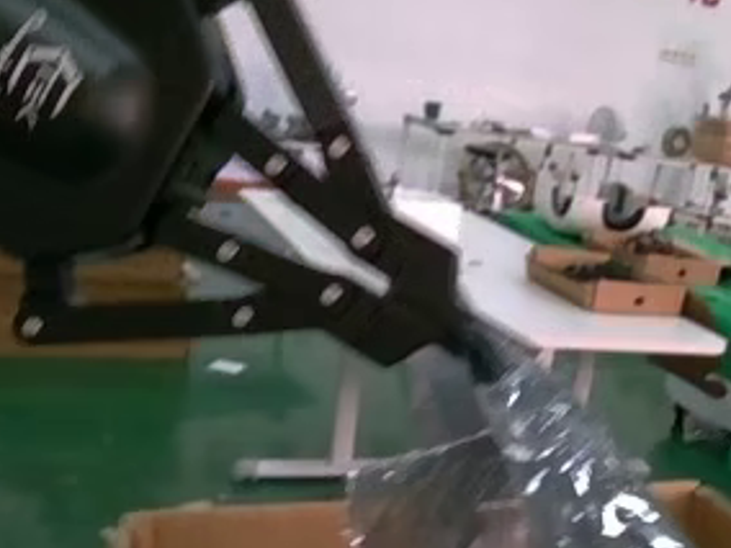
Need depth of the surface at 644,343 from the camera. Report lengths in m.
Roughly 1.55 meters
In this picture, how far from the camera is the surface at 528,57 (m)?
Roughly 6.11 meters
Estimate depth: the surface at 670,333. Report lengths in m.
Roughly 1.59 meters
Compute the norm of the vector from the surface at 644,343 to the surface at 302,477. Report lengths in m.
Roughly 1.26 meters
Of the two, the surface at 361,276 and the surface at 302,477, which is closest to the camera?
The surface at 361,276
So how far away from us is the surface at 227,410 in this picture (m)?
Roughly 3.11 meters
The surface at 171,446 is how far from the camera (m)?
Roughly 2.79 meters
